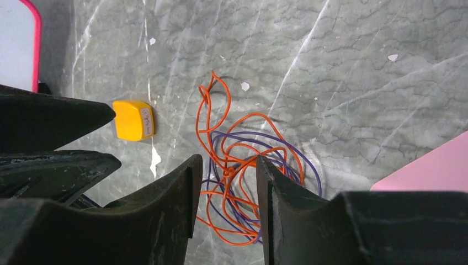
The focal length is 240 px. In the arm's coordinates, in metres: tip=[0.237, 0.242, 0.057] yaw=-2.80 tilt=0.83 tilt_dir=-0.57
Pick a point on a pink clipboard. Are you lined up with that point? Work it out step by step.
Pink clipboard: pixel (437, 171)
Going straight down, the gripper lands at: (265, 142)
Offset right in the picture ≈ 0.106 m
Offset up in the picture ≈ 0.002 m
Picture right, in the arm's axes = (cos(yaw), sin(yaw)) = (cos(-2.80), sin(-2.80)) = (-0.942, -0.335)
Picture up, in the arm's axes = (-sin(yaw), cos(yaw)) = (0.335, -0.942)
Move = offset right · picture right + offset up · picture up = 0.106 · (-0.942, -0.335) + 0.002 · (0.335, -0.942) = (-0.099, -0.037) m
Goal = tip + move = (0.237, 0.242) + (-0.099, -0.037) = (0.138, 0.205) m
Length of the move = √((-0.099)² + (-0.037)²) = 0.106 m
Lined up (within 0.02 m)? 0.106 ≥ 0.02, so no
